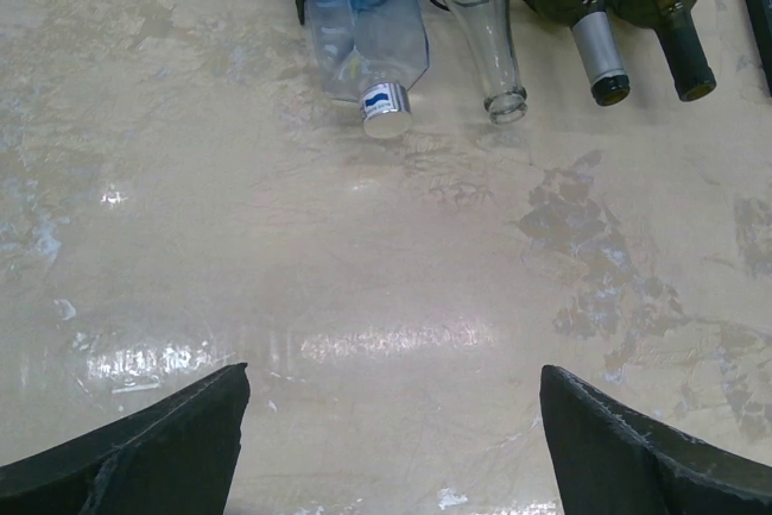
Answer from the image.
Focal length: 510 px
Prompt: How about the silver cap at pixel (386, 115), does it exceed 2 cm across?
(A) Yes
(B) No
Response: A

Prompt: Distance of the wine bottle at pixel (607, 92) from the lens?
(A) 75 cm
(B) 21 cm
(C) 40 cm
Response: C

